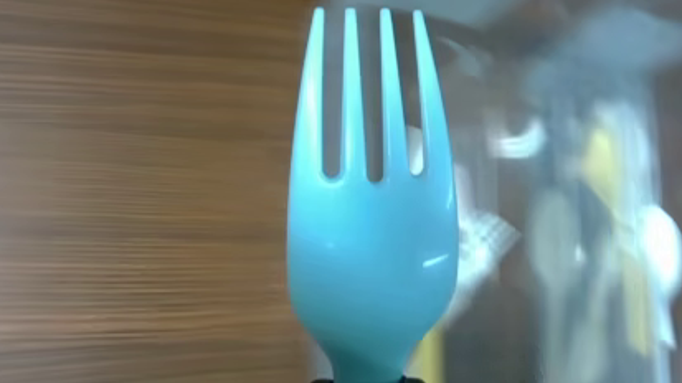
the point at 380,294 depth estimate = 8 centimeters
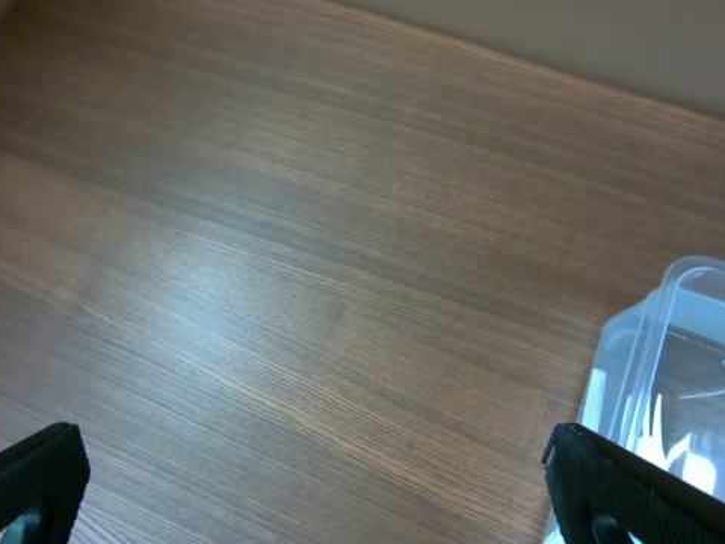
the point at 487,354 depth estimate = 38 centimeters
